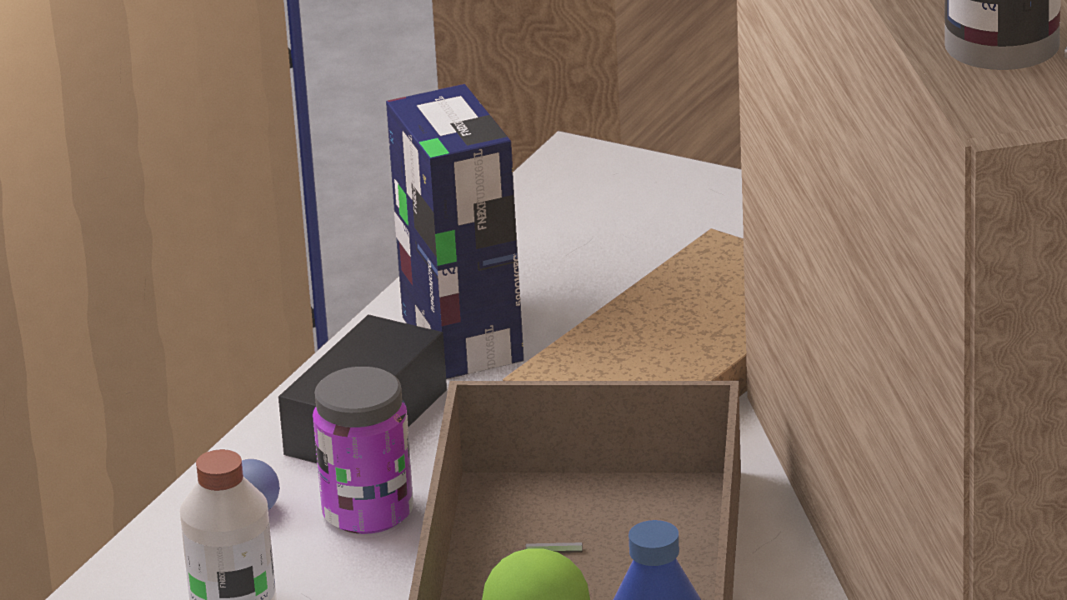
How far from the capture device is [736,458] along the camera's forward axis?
2.778m

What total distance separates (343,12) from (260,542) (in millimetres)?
2542

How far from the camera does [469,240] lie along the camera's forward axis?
292.9 centimetres

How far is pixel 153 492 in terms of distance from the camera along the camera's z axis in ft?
11.061

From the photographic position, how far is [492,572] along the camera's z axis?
2.640m

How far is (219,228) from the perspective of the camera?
3.378m

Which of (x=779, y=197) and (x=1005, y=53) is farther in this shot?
(x=779, y=197)

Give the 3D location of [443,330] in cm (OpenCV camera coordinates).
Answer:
(-6.5, 2.2, 295.7)

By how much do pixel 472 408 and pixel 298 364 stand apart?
72.7 centimetres

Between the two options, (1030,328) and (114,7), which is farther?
(114,7)

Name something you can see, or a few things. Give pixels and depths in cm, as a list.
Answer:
- jar (363, 450): 276.6 cm
- bottle (227, 533): 267.0 cm

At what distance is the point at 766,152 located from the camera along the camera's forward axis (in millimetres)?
2755

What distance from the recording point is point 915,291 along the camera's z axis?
94.99 inches

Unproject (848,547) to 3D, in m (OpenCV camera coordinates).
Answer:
(0.207, 0.162, 2.688)

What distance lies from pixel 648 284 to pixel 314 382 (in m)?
0.283

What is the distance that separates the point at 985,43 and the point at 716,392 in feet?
1.784

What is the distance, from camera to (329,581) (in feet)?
9.052

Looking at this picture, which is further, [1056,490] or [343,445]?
[343,445]
